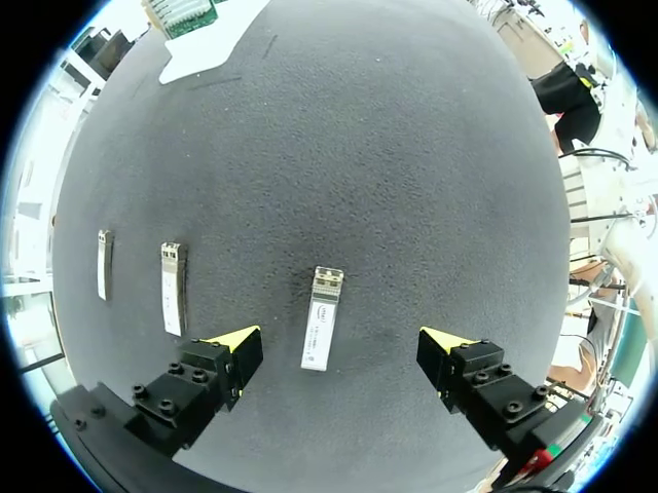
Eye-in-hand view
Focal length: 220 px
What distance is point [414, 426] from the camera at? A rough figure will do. about 5 in
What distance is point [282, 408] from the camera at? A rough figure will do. about 4 in
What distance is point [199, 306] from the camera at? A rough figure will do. about 4 in
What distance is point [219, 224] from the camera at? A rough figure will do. about 4 in
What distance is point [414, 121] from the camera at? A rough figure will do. about 5 in
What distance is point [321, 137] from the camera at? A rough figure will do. about 5 in
